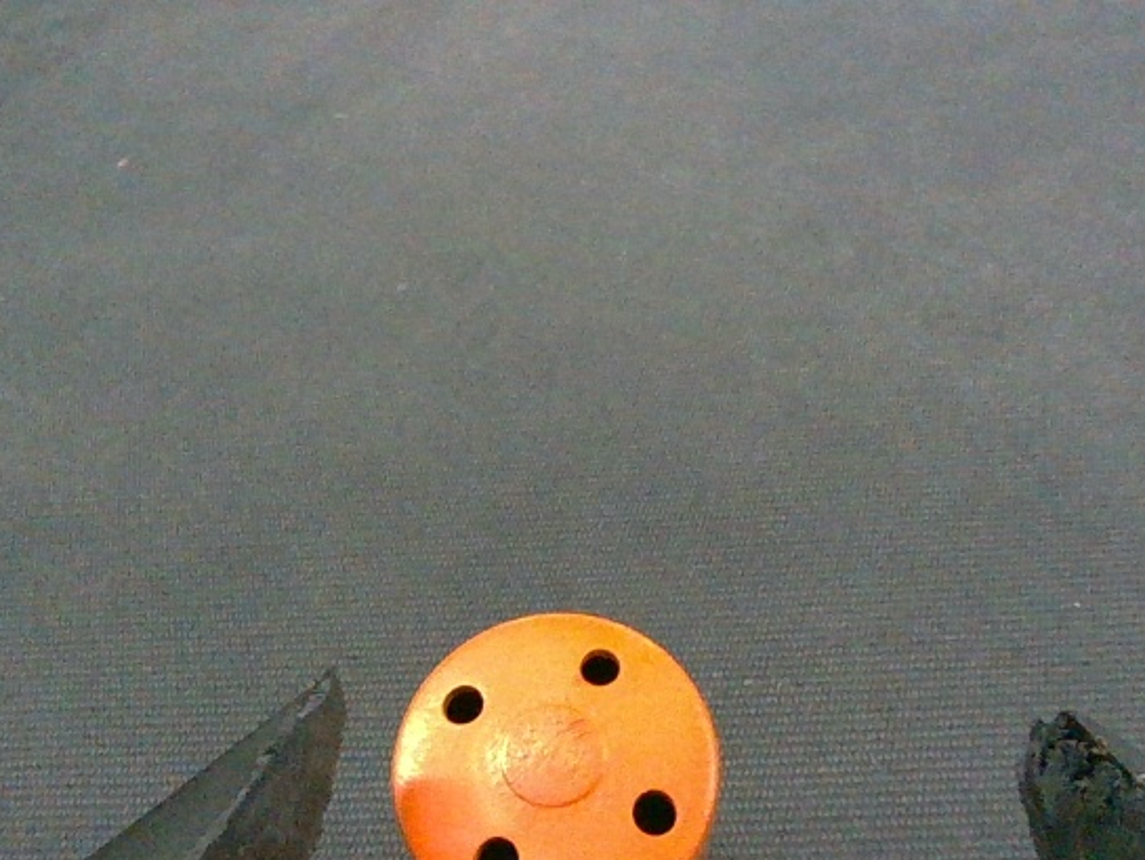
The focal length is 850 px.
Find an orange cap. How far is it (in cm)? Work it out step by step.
Location: (557, 751)
Endpoints: (393, 770), (708, 833)
Apparent span = √((708 − 393)² + (833 − 770)²) = 321 px
Actual span ≈ 4.3 cm
Distance from the camera = focal length × actual span ÷ apparent span = 850 × 4.3 ÷ 321 = 11.4 cm
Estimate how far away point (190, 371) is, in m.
0.30
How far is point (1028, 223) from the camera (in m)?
0.33
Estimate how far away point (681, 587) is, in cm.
22.8
